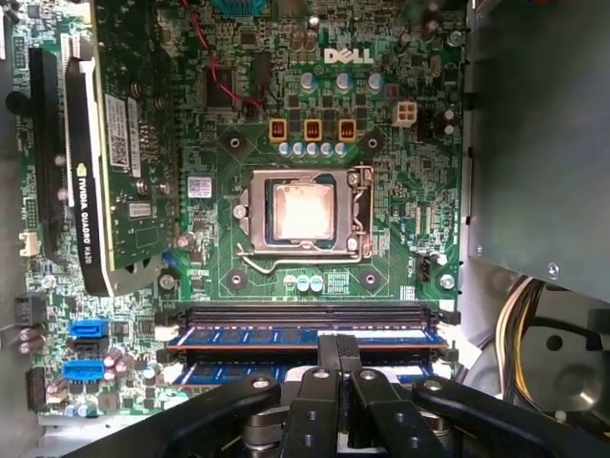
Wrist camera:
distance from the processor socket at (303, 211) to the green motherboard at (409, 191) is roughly 6.0 centimeters
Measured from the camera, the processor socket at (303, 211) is 20.4 centimeters away.
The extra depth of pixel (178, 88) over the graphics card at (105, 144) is 6.9 centimeters.
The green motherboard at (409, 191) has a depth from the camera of 20.9 centimeters.
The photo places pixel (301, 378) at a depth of 12.0 centimeters.
